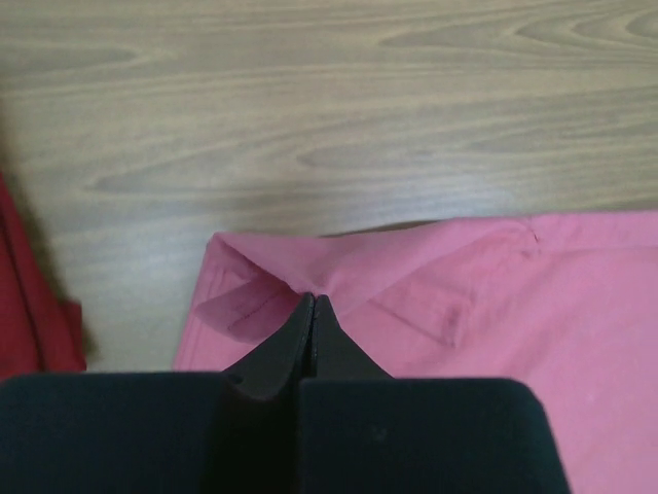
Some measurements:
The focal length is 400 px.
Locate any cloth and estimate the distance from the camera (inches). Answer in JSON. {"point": [432, 298], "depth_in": 10.6}
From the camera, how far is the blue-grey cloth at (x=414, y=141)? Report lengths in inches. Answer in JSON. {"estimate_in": null}
